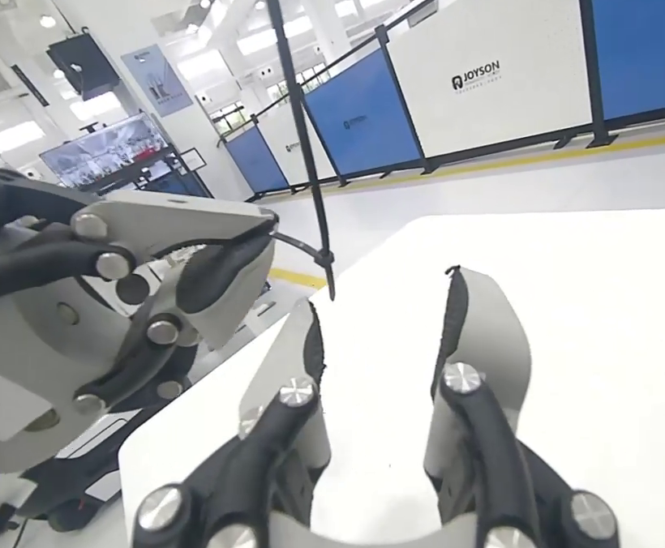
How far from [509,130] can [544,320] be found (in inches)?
101.95

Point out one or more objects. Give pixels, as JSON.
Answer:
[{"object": "thin black plastic zip tie", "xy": [289, 75]}]

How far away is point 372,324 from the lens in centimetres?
44.1

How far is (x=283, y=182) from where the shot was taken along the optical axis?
5.041 meters

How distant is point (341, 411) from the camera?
0.342 m

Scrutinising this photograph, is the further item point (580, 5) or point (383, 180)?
point (383, 180)

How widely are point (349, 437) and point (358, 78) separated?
11.078ft

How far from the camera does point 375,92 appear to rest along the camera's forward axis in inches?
123.26

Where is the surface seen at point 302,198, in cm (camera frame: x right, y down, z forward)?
(-27.5, -82.4, 429.7)

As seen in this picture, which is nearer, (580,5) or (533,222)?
(533,222)

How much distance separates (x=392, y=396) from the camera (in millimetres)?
325

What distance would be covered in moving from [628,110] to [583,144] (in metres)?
0.256

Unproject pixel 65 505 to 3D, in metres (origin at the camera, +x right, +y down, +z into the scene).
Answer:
(-1.088, 0.964, 1.572)

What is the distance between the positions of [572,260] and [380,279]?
253mm

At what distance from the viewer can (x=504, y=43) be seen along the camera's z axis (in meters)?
2.198

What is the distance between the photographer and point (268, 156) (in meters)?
4.938

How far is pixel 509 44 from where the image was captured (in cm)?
217.7

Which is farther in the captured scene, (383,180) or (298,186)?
(298,186)
